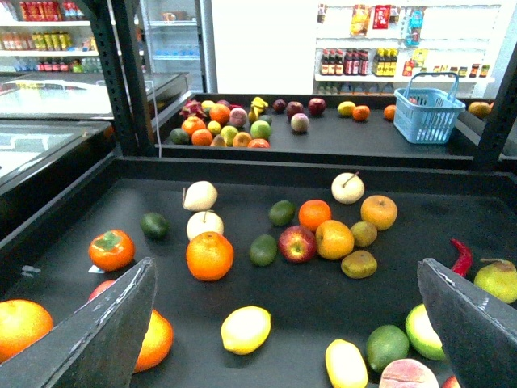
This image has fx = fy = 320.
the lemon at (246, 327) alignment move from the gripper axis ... Left by 0.03 m, down by 0.35 m
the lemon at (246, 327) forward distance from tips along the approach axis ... 0.25 m
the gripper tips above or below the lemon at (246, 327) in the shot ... Above
